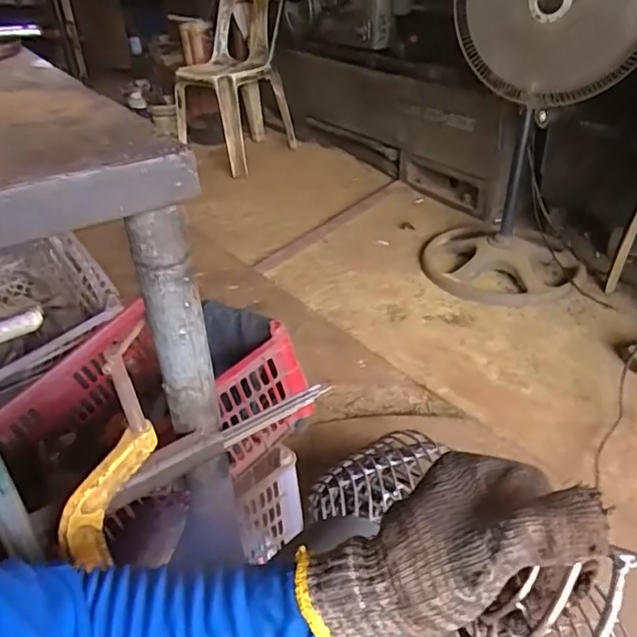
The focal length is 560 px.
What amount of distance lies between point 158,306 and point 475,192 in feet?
5.317

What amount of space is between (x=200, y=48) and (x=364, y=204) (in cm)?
108.9

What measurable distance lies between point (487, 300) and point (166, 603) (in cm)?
135.4

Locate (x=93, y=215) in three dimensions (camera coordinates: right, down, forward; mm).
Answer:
(-153, -70, 378)

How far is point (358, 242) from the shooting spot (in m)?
1.862

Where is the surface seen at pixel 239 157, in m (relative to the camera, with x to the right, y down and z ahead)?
(-0.362, -0.741, 2.563)

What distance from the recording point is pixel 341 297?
1.586m

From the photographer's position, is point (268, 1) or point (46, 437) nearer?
point (46, 437)

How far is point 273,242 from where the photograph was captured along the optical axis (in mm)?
1872

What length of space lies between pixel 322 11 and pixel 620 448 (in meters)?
1.817

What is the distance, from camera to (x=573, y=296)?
1518 millimetres

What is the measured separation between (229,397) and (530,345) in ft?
3.072

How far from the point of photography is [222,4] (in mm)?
2326

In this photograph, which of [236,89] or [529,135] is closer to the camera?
[529,135]

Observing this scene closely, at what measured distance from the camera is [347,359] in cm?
132.7

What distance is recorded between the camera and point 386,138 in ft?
7.135

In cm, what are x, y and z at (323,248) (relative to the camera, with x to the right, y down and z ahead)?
(1.5, -22.8, 182.4)

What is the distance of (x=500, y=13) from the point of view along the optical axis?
142.1 cm

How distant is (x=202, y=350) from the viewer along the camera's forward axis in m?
0.501

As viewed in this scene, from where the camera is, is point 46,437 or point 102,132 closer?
point 102,132

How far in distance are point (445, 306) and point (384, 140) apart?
924mm

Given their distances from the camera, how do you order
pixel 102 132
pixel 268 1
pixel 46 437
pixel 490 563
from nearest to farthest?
pixel 490 563 < pixel 102 132 < pixel 46 437 < pixel 268 1

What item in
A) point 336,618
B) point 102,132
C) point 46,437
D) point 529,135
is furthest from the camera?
point 529,135
